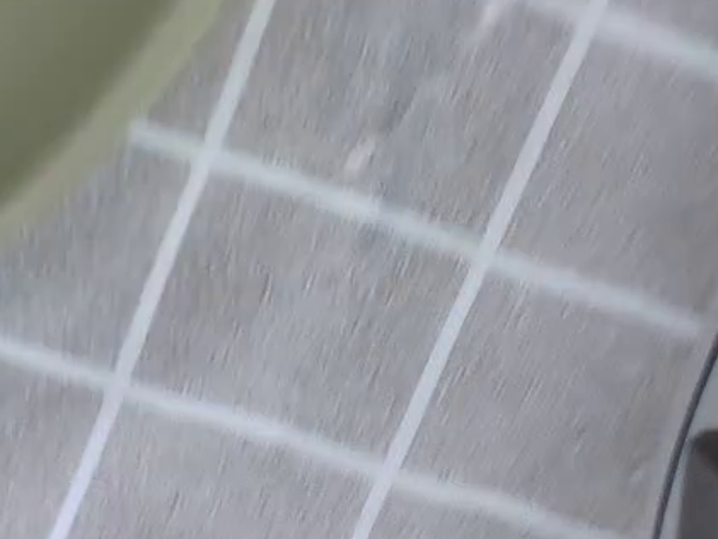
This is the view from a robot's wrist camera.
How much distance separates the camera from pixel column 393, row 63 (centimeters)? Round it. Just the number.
24
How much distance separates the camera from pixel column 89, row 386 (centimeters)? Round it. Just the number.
25
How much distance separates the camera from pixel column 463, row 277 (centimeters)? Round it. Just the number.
25
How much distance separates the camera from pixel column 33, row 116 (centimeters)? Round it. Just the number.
21
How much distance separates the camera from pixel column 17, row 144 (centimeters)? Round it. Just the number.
21
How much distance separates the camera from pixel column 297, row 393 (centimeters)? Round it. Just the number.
25
